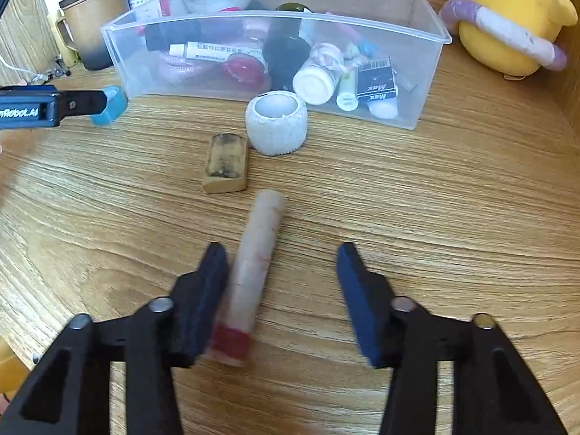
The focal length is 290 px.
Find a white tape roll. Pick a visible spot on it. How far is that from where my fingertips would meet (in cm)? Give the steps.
Where the fingertips would meet: pixel (282, 259), depth ≈ 12.9 cm
White tape roll: pixel (278, 131), depth ≈ 15.9 cm
Forward = object depth - fingertip depth = 15.9 - 12.9 = 3.0 cm
Right of the fingertips ≈ -0.2 cm
Down from the fingertips ≈ -6.4 cm
Distance = sqrt(forward^2 + right^2 + down^2) = sqrt(3.0^2 + (-0.2)^2 + (-6.4)^2) = 7.1 cm
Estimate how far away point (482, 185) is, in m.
0.149
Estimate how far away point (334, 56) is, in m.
0.160
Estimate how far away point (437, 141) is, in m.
0.176
